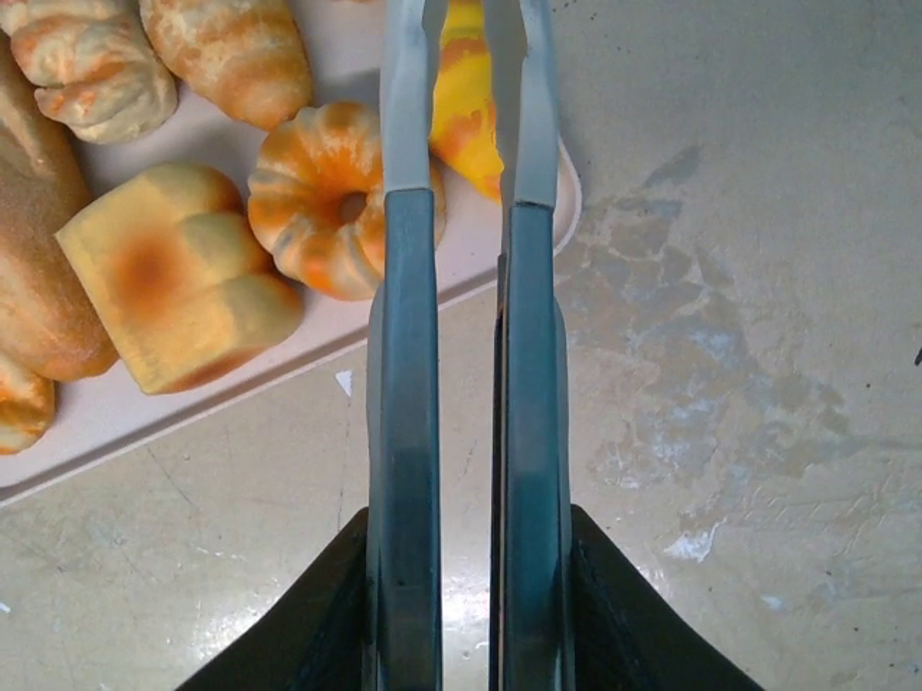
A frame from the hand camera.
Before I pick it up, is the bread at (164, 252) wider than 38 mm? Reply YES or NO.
YES
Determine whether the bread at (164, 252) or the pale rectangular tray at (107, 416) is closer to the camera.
Looking at the bread at (164, 252) and the pale rectangular tray at (107, 416), the camera sits closer to the bread.
